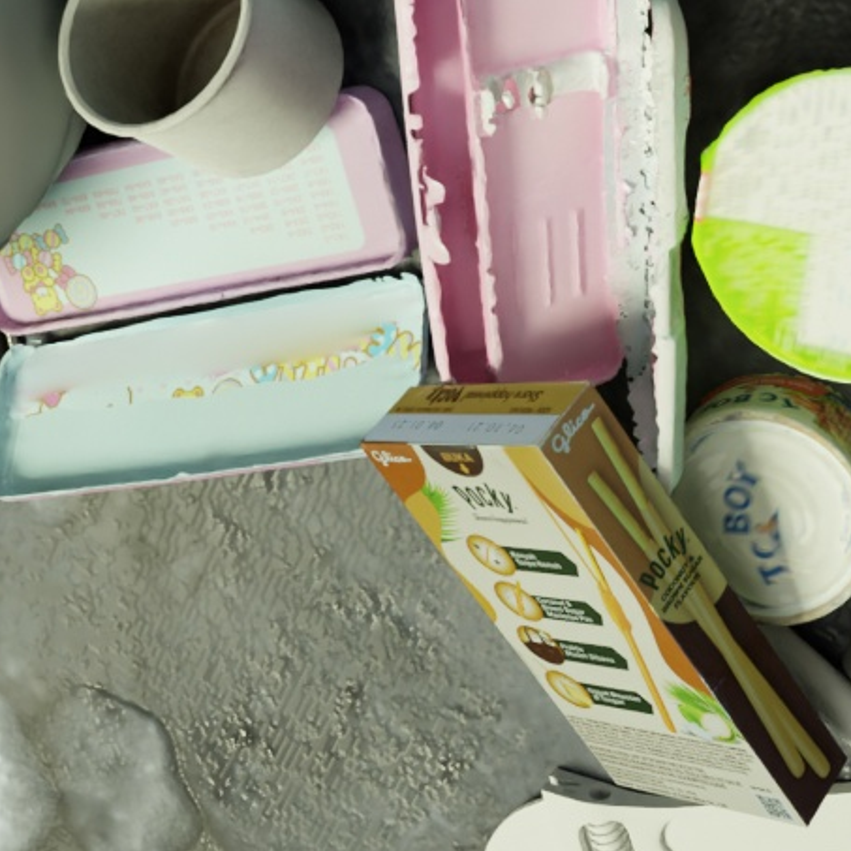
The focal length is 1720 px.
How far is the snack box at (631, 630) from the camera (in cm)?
62.7
